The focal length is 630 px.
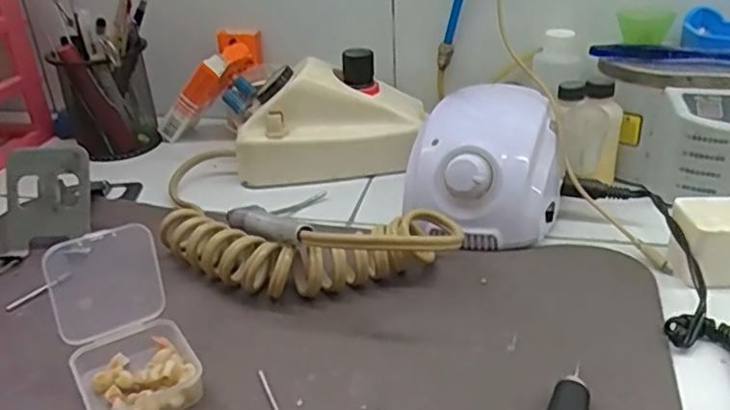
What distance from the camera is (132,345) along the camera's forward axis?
0.339m

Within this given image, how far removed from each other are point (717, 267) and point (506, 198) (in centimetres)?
13.0

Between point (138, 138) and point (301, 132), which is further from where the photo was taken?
point (138, 138)

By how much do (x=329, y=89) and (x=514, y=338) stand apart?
0.257 m

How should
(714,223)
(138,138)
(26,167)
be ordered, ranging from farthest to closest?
(138,138) → (26,167) → (714,223)

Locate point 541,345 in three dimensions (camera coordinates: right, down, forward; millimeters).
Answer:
(97, 77, 342)

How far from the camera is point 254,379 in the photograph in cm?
32.5

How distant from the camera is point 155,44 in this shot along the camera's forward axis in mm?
601

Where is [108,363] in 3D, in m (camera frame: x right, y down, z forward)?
(-0.134, 0.083, 0.326)

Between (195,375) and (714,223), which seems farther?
(714,223)

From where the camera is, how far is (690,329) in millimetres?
338

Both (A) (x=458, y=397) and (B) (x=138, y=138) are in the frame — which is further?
(B) (x=138, y=138)

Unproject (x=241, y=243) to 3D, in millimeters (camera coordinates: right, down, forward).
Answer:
(-76, 24, 383)

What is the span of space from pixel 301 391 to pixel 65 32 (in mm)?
414

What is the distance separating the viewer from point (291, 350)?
0.348m

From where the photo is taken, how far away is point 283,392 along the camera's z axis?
318mm

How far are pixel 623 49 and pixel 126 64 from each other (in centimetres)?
42.8

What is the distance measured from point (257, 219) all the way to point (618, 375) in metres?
0.240

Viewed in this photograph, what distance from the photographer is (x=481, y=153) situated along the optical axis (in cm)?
40.9

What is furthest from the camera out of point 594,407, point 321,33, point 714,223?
point 321,33

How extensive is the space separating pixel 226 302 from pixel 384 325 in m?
0.100

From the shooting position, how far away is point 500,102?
481 mm

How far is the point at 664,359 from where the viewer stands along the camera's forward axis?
13.04 inches
